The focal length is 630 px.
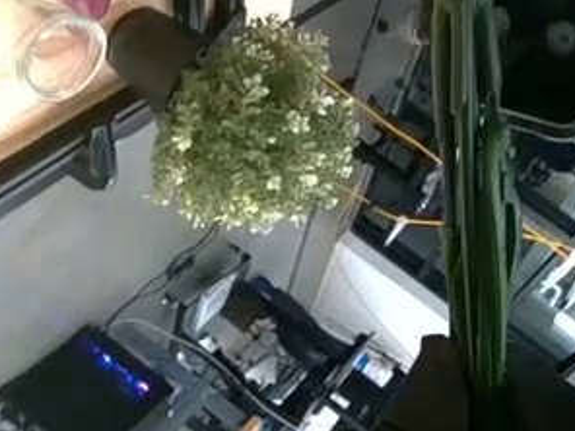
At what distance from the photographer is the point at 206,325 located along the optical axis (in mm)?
3729

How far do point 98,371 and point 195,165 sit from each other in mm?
2529

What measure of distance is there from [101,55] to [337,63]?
2.81 metres

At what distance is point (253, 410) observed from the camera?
3.19 meters

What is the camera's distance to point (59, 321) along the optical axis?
2.73 metres

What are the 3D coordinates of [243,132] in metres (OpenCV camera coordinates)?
(-0.029, -0.060, 0.484)

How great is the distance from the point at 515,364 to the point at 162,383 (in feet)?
9.53

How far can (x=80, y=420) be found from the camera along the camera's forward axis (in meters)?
2.69

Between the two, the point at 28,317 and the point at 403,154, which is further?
the point at 403,154

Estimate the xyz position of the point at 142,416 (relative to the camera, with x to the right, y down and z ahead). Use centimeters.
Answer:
(-58.2, 83.5, 273.9)

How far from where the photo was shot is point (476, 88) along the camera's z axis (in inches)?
3.63

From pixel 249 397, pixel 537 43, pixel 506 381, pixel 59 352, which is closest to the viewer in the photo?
pixel 506 381

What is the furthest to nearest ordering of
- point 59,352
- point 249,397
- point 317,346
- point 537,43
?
point 317,346, point 249,397, point 59,352, point 537,43

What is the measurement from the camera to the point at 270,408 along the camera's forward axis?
3.25 meters

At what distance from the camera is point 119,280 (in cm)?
292.3

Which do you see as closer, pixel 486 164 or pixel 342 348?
pixel 486 164

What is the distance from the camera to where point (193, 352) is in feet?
11.24

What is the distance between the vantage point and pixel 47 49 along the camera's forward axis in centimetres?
52.0

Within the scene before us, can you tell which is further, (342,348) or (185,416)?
(342,348)

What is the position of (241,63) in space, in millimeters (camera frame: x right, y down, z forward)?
(-30, -112, 489)

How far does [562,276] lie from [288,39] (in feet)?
14.58

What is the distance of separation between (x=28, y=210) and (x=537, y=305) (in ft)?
12.58

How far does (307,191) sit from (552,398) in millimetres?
455
